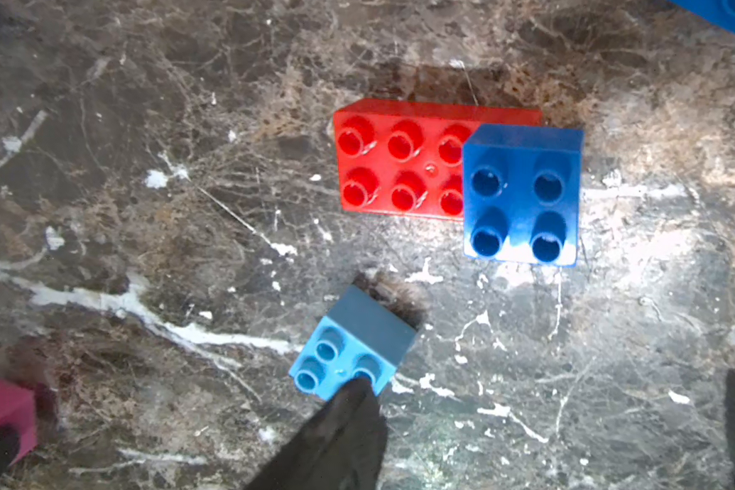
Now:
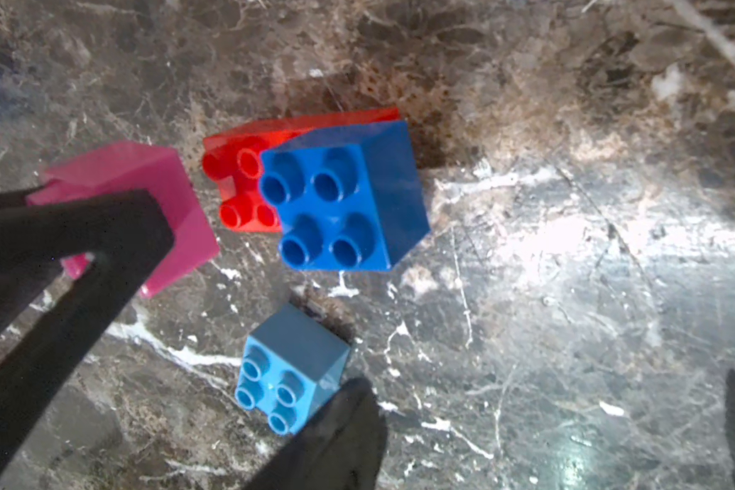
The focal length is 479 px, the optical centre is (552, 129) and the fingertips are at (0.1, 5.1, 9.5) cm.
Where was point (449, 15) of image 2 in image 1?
[618, 38]
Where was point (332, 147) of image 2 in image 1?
[548, 151]
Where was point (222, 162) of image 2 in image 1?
[360, 139]
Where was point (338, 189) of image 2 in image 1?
[561, 191]
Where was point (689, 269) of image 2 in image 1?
out of view
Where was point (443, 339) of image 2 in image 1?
[526, 330]
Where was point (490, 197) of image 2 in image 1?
[613, 205]
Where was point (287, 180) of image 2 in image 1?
[500, 175]
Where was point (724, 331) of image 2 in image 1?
out of view
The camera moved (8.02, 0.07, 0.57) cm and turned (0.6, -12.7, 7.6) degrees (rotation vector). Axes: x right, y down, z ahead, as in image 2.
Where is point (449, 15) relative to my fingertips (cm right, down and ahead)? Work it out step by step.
In image 1: (618, 38)
Lens distortion: small
With the camera's turn undone = (618, 38) rotated by (-0.6, 12.7, -7.6) degrees = (718, 23)
Disparity in x = 718 − 449 = 269 px
Pixels from centre = 718 − 552 = 166 px
Depth = (focal length × move right − pixels from centre × move ahead) / disparity = (479 × 8.02 − 166 × 0.57) / 269 = (3841.58 − 94.62) / 269 = 3746.96 / 269 = 13.9 cm
Right of the camera ≈ -3.0 cm
Down from the camera ≈ -3.1 cm
Offset = (right, down, depth) − fingertips = (-3.0, -3.1, 13.9) − (0.1, 5.1, 9.5) = (-3.1, -8.2, 4.4) cm
Would closing now pinch that exact spot? no
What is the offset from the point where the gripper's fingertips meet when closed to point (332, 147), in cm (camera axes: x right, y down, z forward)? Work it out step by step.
In image 1: (548, 151)
Lens distortion: small
With the camera's turn undone = (548, 151) rotated by (-0.6, 12.7, -7.6) degrees = (659, 150)
Disparity in x = 659 − 332 = 327 px
Pixels from centre = 659 − 552 = 107 px
Depth = (focal length × move right − pixels from centre × move ahead) / disparity = (479 × 8.02 − 107 × 0.57) / 327 = (3841.58 − 60.99) / 327 = 3780.59 / 327 = 11.6 cm
Right of the camera = (x − centre x) × depth / focal length = (332 − 552) × 11.6 / 479 = -5.3 cm
Down from the camera = (y − centre y) × depth / focal length = (147 − 129) × 11.6 / 479 = 0.4 cm
Offset = (right, down, depth) − fingertips = (-5.3, 0.4, 11.6) − (0.1, 5.1, 9.5) = (-5.4, -4.7, 2.1) cm
Would closing now pinch that exact spot? no
